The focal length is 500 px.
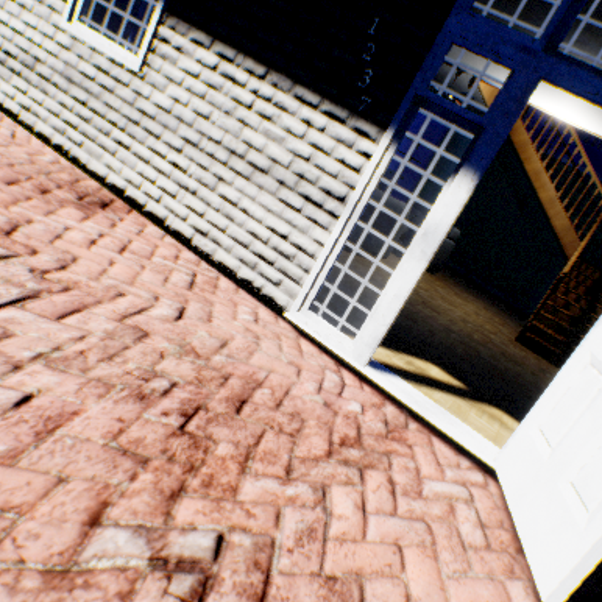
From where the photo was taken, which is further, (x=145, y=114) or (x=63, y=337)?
(x=145, y=114)

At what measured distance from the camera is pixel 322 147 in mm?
3665

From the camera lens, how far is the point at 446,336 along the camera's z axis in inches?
227

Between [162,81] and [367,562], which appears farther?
[162,81]

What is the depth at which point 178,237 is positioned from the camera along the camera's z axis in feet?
15.0

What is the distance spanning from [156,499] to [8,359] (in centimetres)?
83

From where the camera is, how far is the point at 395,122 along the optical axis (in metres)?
3.38

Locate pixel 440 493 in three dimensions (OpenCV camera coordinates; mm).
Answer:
(796, 1092, 2745)

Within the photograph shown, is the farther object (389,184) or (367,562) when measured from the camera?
(389,184)

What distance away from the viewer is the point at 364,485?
8.03ft

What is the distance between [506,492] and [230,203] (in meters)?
2.88

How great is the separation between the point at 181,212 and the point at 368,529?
9.98ft

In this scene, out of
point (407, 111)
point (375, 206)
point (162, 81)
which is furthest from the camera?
point (375, 206)

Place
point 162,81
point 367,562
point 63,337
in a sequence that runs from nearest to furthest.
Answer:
point 367,562, point 63,337, point 162,81

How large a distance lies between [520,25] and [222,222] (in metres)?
3.84

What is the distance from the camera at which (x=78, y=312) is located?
2.59 metres

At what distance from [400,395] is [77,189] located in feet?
10.2

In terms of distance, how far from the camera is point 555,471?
2.49m

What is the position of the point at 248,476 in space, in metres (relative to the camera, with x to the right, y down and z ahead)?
(-0.21, 0.74, 2.10)

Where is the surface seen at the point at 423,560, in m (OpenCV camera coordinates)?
(0.55, 1.15, 2.14)

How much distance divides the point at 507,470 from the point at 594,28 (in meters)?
3.96

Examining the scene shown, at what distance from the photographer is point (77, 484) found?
166 centimetres

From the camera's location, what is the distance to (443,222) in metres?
3.26
